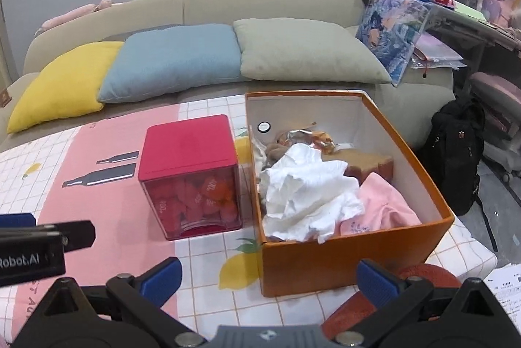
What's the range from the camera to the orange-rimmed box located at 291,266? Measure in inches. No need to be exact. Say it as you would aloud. ten inches
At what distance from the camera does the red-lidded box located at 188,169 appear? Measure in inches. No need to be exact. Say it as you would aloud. eleven inches
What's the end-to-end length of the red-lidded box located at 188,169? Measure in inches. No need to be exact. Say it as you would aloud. six inches
